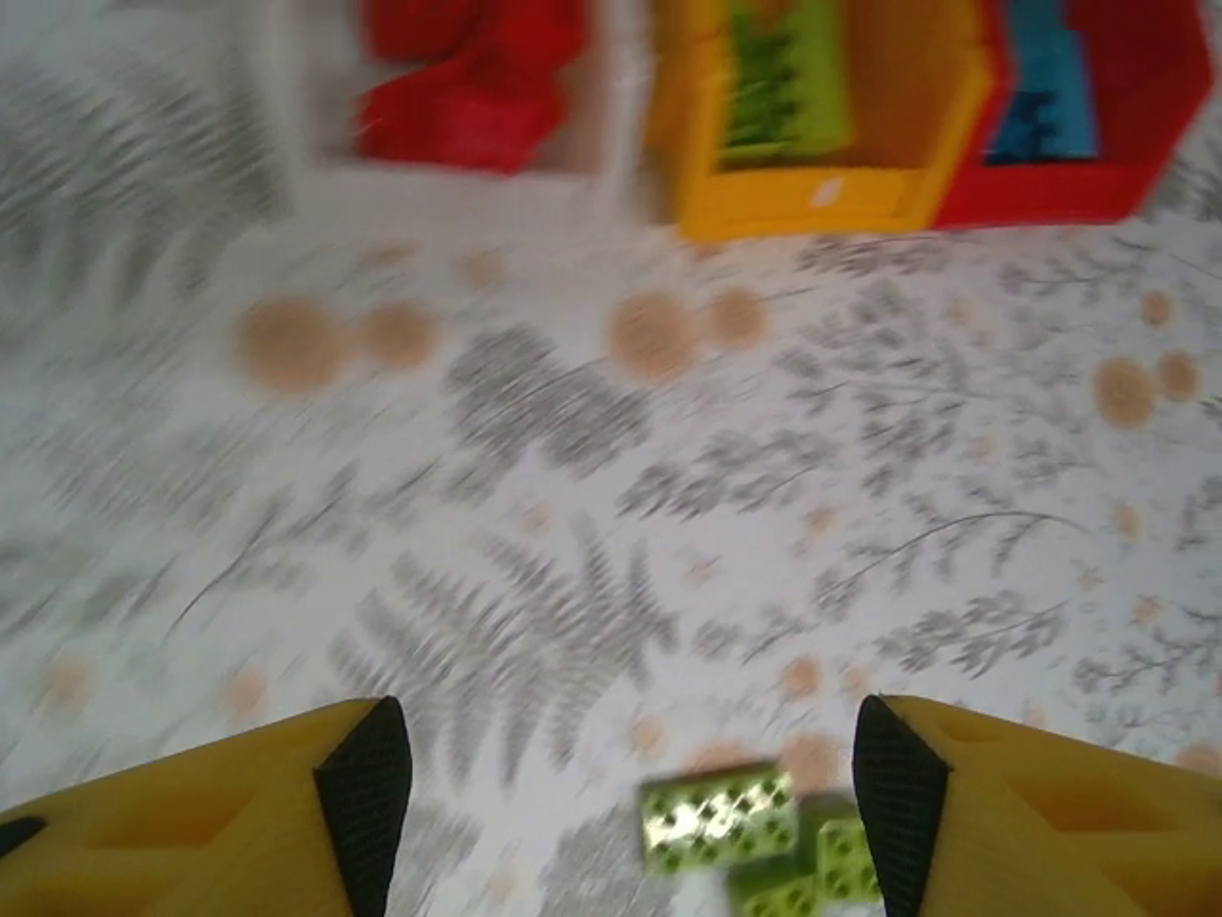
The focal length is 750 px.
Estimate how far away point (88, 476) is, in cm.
26.4
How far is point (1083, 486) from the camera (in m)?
0.376
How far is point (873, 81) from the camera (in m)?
0.336
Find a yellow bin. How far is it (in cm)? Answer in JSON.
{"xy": [919, 56], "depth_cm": 30.9}
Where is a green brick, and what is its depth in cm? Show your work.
Pixel: (722, 820)
Opposite edges: (642, 833), (796, 806)
Size in pixels = √((796 - 642)² + (833 - 806)²) = 156 px
Actual size ≈ 6.6 cm
Depth = focal length × actual size / size in pixels = 750 × 6.6 / 156 = 31.7 cm
